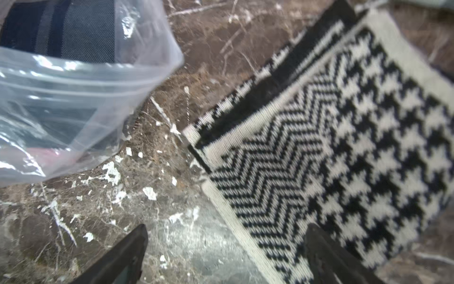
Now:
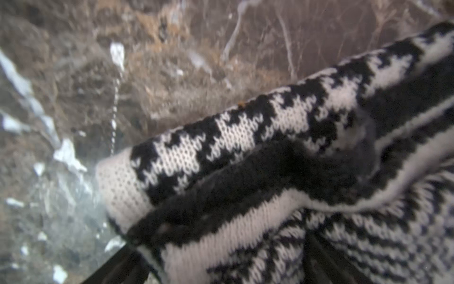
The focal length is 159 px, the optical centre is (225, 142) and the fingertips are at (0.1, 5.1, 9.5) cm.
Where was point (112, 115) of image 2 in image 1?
[187, 110]
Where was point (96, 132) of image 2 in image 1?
[182, 118]
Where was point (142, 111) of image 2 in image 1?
[196, 105]
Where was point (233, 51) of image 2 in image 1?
[226, 72]
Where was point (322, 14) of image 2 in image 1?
[260, 43]
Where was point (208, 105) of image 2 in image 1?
[220, 95]
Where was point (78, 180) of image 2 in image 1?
[178, 137]
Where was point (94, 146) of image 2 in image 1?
[182, 123]
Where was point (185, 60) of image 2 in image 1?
[209, 82]
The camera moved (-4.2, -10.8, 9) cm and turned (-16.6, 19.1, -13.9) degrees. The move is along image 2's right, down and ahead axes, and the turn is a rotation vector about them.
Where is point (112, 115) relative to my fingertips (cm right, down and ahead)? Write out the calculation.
Same point in image 1: (187, 110)
Lens distortion: small
With the camera's turn undone = (187, 110) rotated by (16.6, -19.1, 13.9) degrees = (133, 29)
Parallax in y = 29 − 115 = -86 px
Pixels from centre = 29 − 142 = -113 px
Depth = (focal length × move down − pixels from centre × move ahead) / parallax = (159 × (-10.8) − (-113) × 9) / (-86) = (-1717.2 − (-1017)) / (-86) = -700.2 / (-86) = 8.1 cm
Right of the camera = (x − centre x) × depth / focal length = (112 − 225) × 8.1 / 159 = -5.8 cm
Down from the camera = (y − centre y) × depth / focal length = (115 − 142) × 8.1 / 159 = -1.4 cm
Offset = (right, down, depth) − fingertips = (-5.8, -1.4, 8.1) − (0.1, 5.1, 9.5) = (-5.9, -6.5, -1.4) cm
Would closing now pinch that exact spot? no
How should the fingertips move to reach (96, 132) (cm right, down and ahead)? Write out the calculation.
Same point in image 1: (182, 118)
Lens distortion: small
With the camera's turn undone = (182, 118) rotated by (16.6, -19.1, 13.9) degrees = (124, 38)
Parallax in y = 38 − 132 = -94 px
Pixels from centre = 38 − 142 = -104 px
Depth = (focal length × move down − pixels from centre × move ahead) / parallax = (159 × (-10.8) − (-104) × 9) / (-94) = (-1717.2 − (-936)) / (-94) = -781.2 / (-94) = 8.3 cm
Right of the camera = (x − centre x) × depth / focal length = (96 − 225) × 8.3 / 159 = -6.7 cm
Down from the camera = (y − centre y) × depth / focal length = (132 − 142) × 8.3 / 159 = -0.5 cm
Offset = (right, down, depth) − fingertips = (-6.7, -0.5, 8.3) − (0.1, 5.1, 9.5) = (-6.8, -5.6, -1.2) cm
Would closing now pinch that exact spot? no
